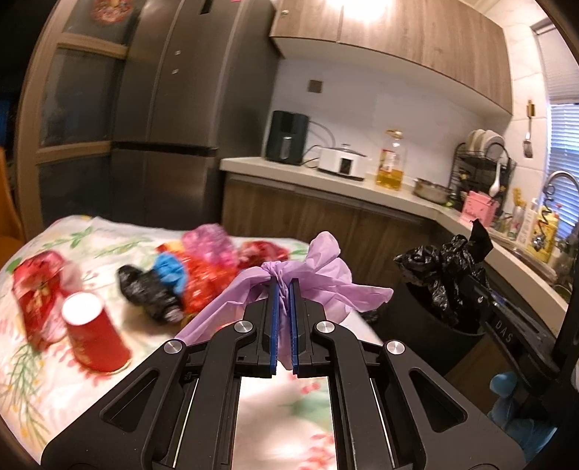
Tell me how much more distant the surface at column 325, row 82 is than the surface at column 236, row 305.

111.3 cm

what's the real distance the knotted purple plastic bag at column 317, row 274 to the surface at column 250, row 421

18.8 cm

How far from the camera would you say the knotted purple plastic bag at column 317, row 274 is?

12.5 cm

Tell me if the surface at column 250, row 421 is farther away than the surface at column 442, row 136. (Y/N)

N

